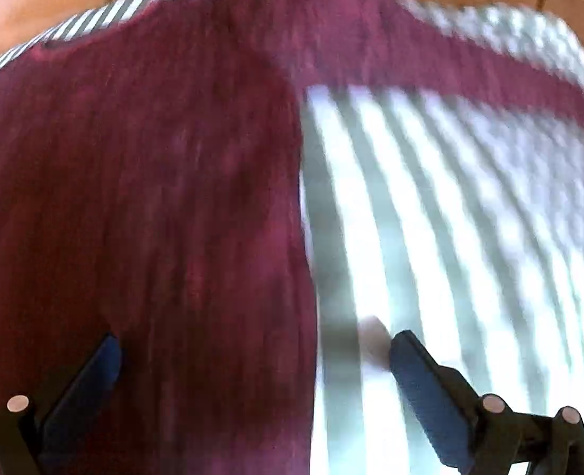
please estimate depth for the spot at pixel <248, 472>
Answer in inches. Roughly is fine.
3 in
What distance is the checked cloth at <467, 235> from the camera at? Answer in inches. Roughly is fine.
6 in
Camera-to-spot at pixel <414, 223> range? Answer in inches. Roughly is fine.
6 in
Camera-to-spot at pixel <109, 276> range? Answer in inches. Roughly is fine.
5 in
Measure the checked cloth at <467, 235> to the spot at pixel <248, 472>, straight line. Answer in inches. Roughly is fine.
6 in
